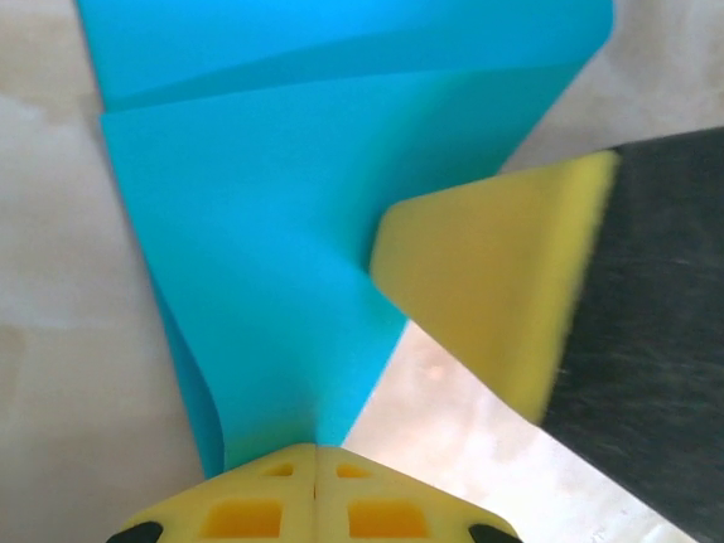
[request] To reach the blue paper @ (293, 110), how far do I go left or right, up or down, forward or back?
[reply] 0.004 m left, 0.063 m up and 0.015 m forward in the hand's frame.
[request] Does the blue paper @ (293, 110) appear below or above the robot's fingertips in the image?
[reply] In the image, the blue paper @ (293, 110) is above the robot's fingertips.
